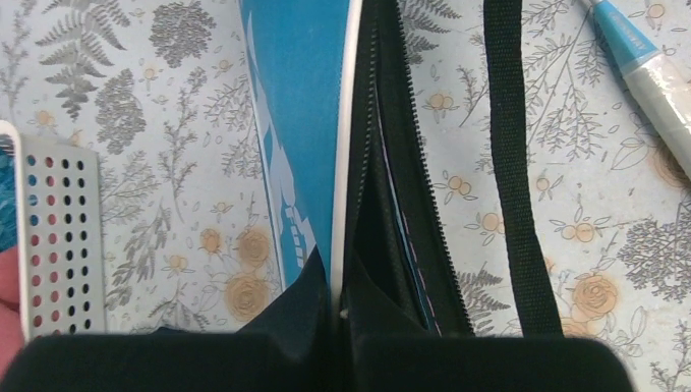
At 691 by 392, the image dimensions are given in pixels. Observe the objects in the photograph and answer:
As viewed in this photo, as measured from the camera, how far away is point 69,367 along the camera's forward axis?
0.107ft

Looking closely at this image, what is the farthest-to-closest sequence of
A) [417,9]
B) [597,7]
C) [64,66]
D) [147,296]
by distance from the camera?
1. [64,66]
2. [147,296]
3. [417,9]
4. [597,7]

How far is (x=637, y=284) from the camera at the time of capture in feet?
0.935

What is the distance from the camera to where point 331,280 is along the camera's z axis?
0.349ft

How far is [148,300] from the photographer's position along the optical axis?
1.233 ft

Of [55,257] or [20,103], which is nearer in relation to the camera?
[55,257]

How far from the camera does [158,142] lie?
0.375m

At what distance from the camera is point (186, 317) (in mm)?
366

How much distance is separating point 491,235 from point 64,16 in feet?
1.384

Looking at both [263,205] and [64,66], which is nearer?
[263,205]

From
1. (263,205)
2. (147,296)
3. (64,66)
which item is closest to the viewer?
(263,205)

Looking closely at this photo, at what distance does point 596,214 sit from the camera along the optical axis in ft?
0.956

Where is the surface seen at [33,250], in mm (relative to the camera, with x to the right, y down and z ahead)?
(-225, 40, 312)

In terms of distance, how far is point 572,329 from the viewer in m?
0.294

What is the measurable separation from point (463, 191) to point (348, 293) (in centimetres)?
23.1

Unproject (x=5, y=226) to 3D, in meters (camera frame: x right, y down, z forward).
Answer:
(-0.258, 0.023, 0.328)

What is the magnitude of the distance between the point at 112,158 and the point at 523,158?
341 mm

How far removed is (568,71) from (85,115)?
40.0 cm

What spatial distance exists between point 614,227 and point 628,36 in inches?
4.80

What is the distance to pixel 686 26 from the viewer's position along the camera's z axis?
27.9 cm

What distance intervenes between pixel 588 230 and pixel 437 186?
0.105 metres

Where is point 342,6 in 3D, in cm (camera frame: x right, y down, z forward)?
(-0.1, -4.7, 10.9)

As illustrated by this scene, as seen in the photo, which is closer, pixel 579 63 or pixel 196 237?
pixel 579 63
